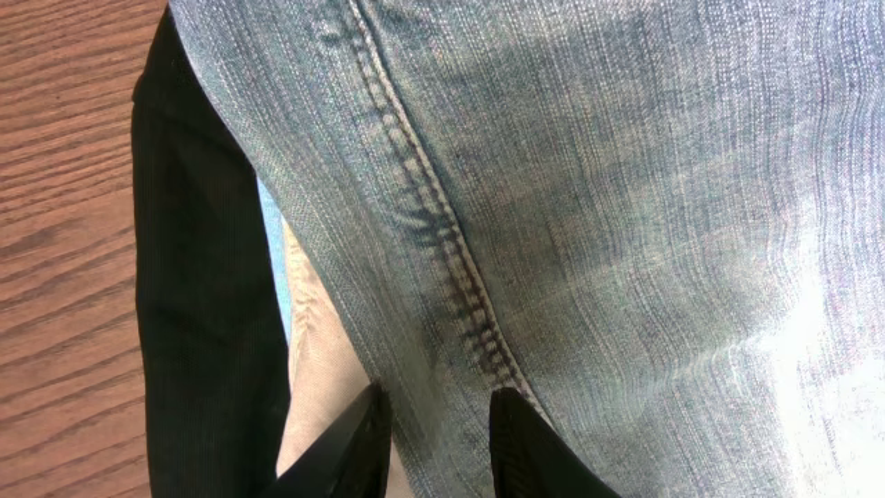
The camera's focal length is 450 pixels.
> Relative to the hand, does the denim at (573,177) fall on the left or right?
right
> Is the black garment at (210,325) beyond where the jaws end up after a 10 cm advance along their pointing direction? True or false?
false
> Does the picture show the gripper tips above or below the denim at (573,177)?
below
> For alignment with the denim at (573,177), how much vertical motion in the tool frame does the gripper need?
4.4 cm up
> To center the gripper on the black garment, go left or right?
left
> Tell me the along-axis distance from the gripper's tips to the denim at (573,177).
2.5 cm
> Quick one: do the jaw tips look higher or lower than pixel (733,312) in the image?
lower
